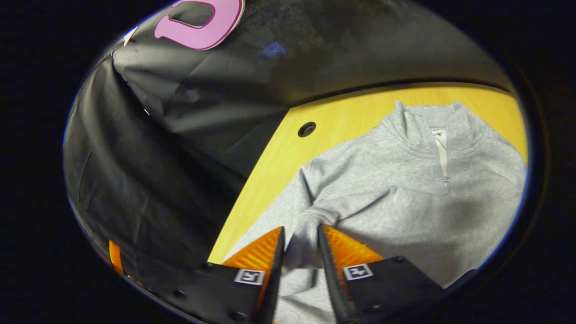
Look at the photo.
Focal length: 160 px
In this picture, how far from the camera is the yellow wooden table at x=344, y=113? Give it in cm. 32.0
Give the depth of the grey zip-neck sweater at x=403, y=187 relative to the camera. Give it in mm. 146
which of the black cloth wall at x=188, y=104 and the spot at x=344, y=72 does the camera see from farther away black cloth wall at x=188, y=104
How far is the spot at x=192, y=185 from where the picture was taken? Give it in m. 0.638
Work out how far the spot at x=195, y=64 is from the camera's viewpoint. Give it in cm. 29.2
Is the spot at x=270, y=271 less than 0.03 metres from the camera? No.
